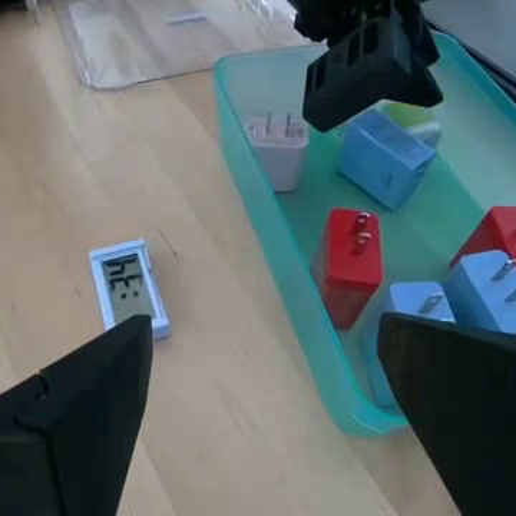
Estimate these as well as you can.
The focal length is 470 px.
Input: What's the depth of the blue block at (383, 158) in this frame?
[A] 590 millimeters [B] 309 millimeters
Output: B
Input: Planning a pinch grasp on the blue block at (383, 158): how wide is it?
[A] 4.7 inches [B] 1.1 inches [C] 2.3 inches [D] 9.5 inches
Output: C
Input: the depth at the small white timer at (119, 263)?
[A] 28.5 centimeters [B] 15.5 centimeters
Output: A
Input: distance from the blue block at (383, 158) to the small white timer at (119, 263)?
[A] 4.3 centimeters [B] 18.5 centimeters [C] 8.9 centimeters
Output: B
